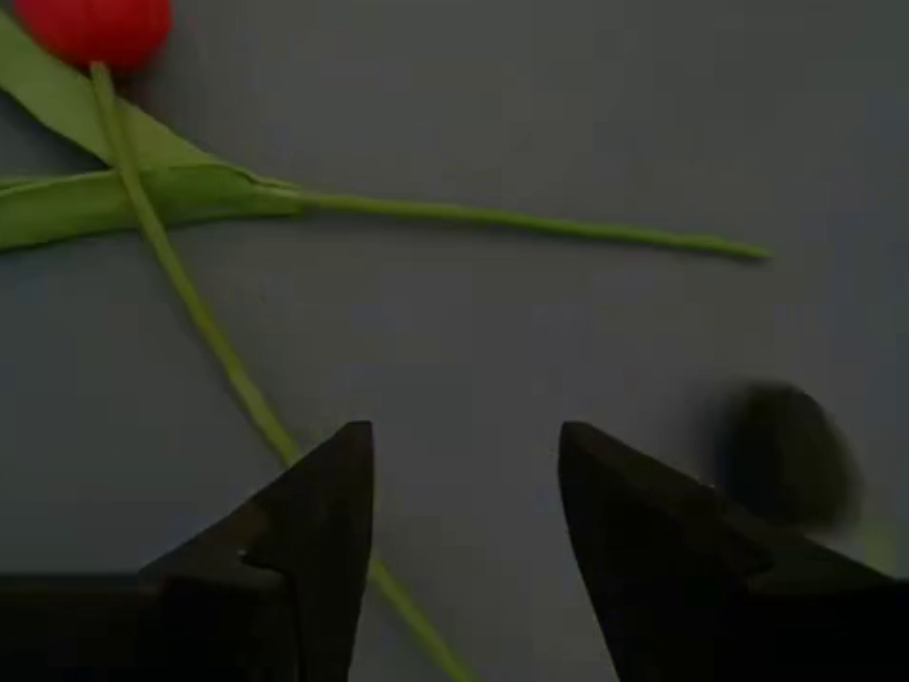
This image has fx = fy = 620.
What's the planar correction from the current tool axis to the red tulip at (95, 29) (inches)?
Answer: Left 3.5 in, up 3.1 in
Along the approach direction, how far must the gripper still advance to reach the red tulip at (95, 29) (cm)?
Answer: 6.9 cm
